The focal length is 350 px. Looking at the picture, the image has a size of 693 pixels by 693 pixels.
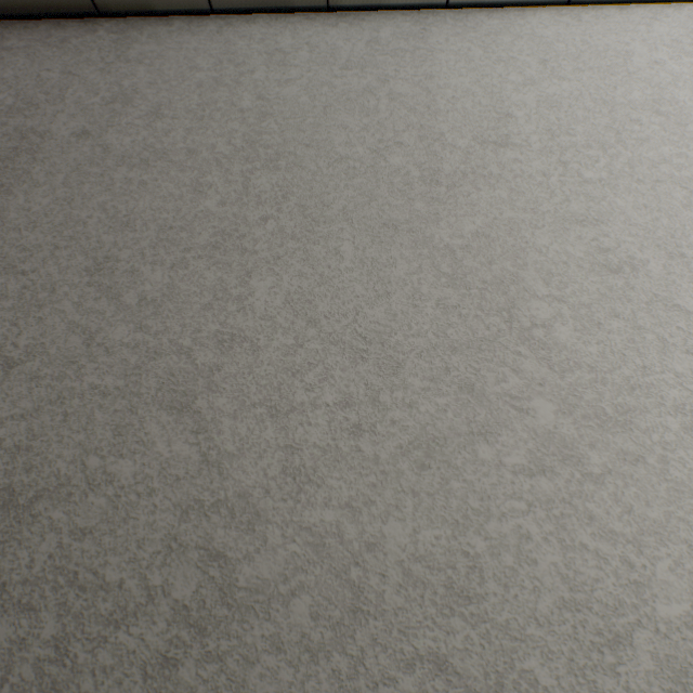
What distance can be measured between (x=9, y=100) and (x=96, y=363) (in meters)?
1.26

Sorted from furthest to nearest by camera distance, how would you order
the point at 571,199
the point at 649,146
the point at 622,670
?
the point at 649,146 > the point at 571,199 > the point at 622,670

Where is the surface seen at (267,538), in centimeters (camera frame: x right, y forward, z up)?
(-17, 77, -43)

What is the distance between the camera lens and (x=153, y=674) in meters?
0.69

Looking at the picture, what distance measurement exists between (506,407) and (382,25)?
1.62 meters

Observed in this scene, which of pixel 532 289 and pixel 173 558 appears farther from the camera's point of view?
pixel 532 289

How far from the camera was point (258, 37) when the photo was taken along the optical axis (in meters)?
1.44

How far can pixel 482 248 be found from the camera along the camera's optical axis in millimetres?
1030

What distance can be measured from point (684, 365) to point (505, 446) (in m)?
0.52

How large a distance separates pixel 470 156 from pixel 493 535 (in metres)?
1.13

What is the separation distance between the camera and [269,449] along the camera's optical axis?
840 millimetres

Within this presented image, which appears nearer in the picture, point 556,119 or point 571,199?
point 571,199

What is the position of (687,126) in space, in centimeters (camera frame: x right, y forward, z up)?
(116, 118, 75)

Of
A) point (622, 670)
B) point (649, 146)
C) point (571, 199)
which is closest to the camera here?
point (622, 670)

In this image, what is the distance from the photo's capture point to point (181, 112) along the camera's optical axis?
4.24 ft

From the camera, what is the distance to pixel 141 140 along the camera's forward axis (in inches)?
49.0

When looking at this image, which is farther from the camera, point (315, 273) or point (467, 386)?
point (315, 273)

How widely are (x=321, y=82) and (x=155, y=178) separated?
2.36ft

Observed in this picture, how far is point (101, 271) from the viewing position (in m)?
1.04

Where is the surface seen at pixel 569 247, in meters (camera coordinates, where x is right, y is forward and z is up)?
(0.66, 1.02, 0.29)

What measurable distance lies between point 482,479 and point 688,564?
437 mm

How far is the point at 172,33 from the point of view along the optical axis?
1475 mm

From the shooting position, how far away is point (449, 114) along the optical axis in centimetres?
124
